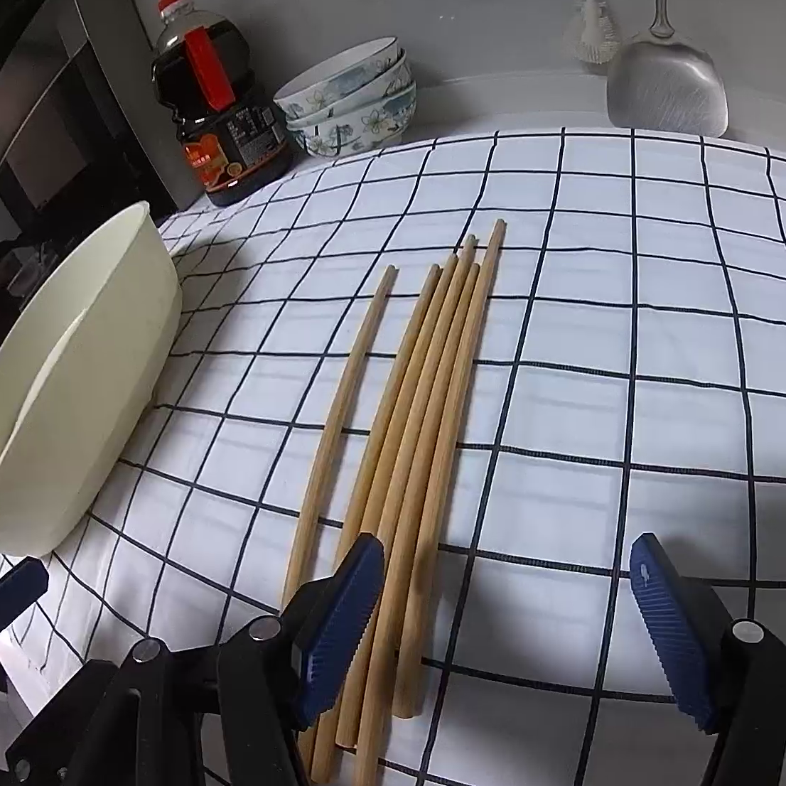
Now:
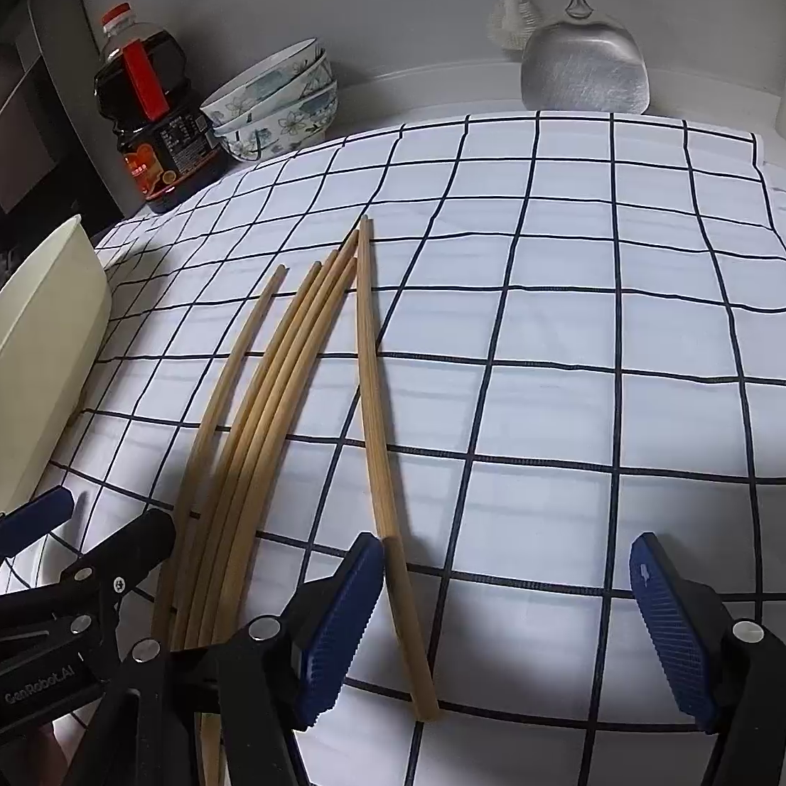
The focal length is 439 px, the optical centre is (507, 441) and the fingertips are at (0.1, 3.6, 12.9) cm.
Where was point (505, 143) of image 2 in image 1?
[604, 159]
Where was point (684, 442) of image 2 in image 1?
out of view
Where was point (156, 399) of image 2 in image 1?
[255, 397]
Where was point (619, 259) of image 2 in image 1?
[730, 284]
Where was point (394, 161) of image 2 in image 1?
[493, 168]
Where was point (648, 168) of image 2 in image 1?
[738, 193]
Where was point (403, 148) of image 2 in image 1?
[500, 156]
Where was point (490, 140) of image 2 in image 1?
[588, 154]
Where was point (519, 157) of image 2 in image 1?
[620, 174]
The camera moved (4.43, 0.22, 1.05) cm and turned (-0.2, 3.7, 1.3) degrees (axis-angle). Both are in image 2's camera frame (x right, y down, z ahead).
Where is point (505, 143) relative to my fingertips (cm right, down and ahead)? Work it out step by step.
Same point in image 1: (604, 159)
Lens distortion: too large to triangulate
Estimated depth ≈ 22.8 cm
Right of the camera ≈ -0.1 cm
Down from the camera ≈ -18.6 cm
From the fingertips = (right, down, depth) - fingertips = (-0.1, -18.6, 22.8) - (0.1, 3.6, 12.9) = (-0.2, -22.2, 9.9) cm
Between the fingers? no
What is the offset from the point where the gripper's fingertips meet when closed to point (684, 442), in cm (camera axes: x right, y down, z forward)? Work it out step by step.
Same point in image 1: out of view, so can't triangulate
Estimated depth ≈ 13.7 cm
Right of the camera ≈ 5.9 cm
Down from the camera ≈ 0.0 cm
From the fingertips = (right, down, depth) - fingertips = (5.9, 0.0, 13.7) - (0.1, 3.6, 12.9) = (5.8, -3.6, 0.8) cm
Between the fingers? no
